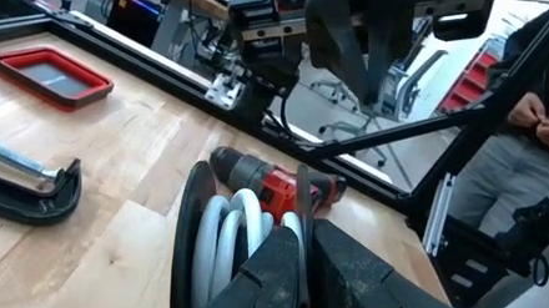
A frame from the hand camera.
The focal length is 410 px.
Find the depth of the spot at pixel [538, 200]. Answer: 0.866 meters
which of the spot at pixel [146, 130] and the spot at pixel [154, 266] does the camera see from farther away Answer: the spot at pixel [146, 130]
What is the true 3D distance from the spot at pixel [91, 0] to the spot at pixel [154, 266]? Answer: 2.572 meters
